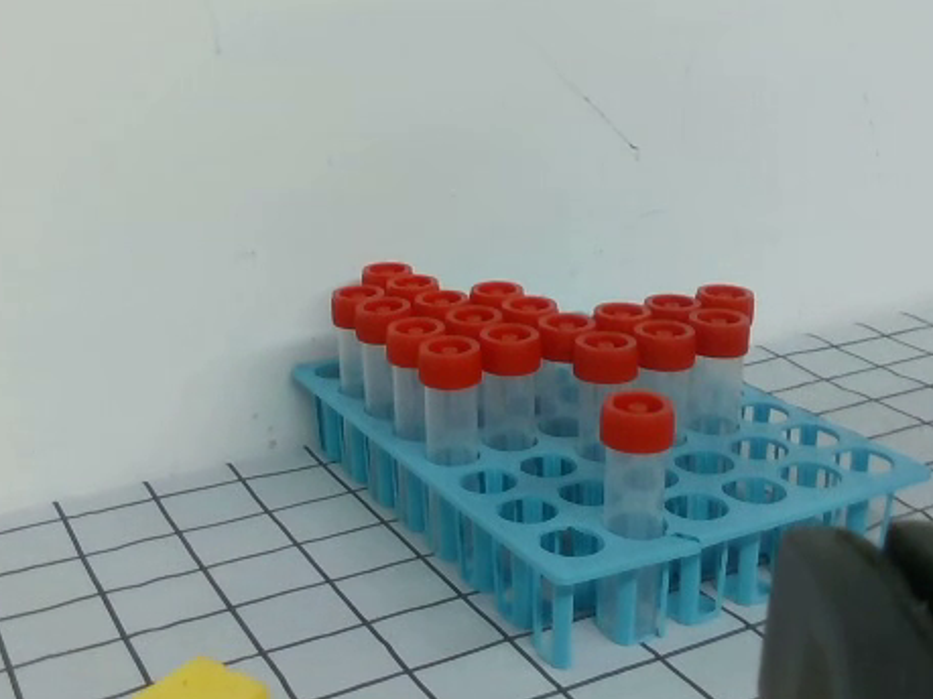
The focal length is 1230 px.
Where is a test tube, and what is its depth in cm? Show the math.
Location: (511, 346)
Edge pixels: (511, 324), (511, 450)
Size in the image = 450 − 324 = 126 px
True size ≈ 6.1 cm
Depth = focal length × true size ÷ size in the image = 1230 × 6.1 ÷ 126 = 59.5 cm
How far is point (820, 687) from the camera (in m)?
0.097
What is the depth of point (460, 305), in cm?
62.6
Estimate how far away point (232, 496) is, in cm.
66.1
